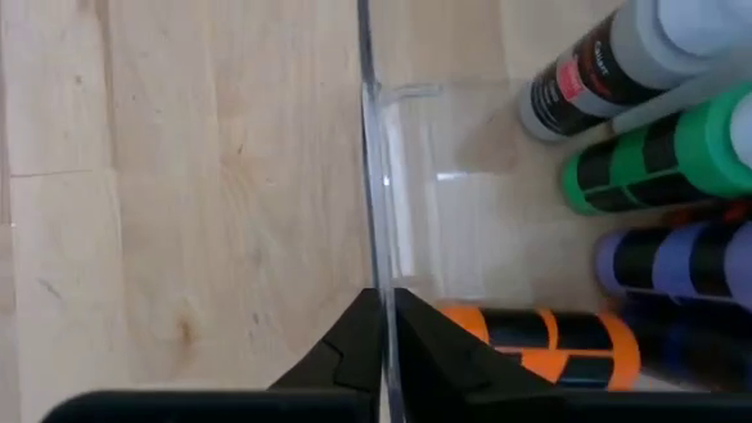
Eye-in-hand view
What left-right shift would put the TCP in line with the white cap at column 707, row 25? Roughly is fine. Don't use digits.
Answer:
Right: nine centimetres
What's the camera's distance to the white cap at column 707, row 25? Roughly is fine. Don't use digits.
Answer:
Twelve centimetres
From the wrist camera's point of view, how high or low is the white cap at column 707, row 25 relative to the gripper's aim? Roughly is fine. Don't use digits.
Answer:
Up: seven centimetres
